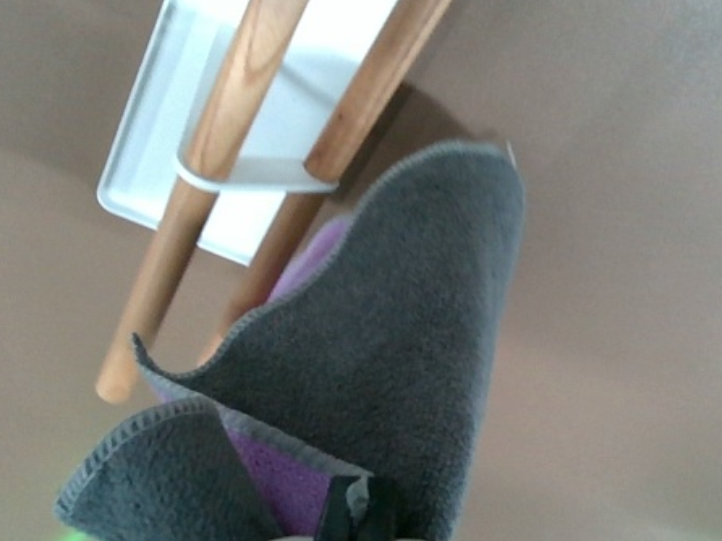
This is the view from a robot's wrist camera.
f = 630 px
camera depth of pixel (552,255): 0.39 meters
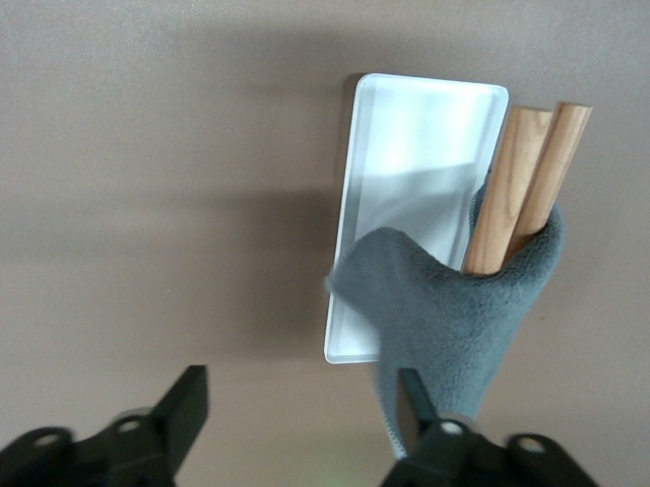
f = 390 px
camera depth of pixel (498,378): 0.41 meters
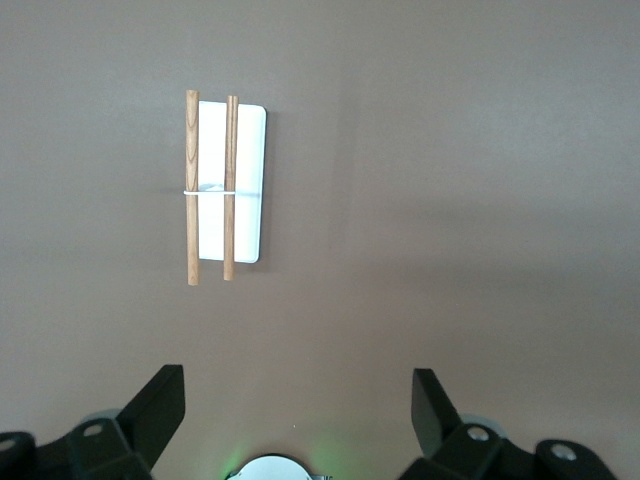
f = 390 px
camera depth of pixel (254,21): 0.55 meters
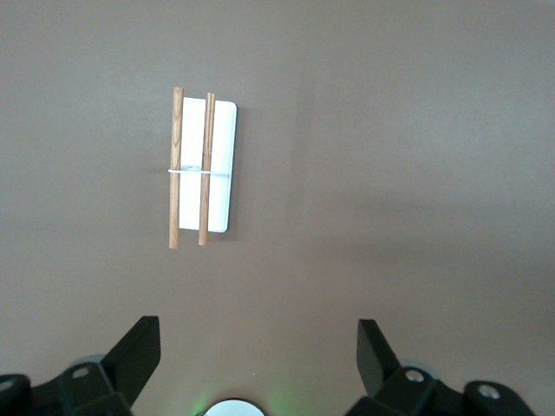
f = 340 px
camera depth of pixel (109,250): 0.65 meters
